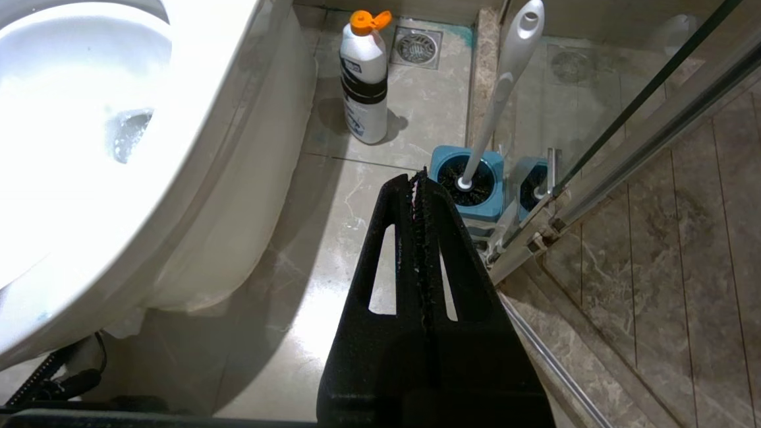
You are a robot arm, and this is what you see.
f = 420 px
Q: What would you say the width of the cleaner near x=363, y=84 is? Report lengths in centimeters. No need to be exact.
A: ~7 cm
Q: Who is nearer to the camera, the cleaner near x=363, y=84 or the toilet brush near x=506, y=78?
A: The toilet brush
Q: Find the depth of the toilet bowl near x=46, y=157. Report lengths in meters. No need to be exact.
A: ~0.49 m
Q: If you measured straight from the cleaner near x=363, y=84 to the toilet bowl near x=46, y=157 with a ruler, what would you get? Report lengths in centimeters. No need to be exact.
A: ~41 cm
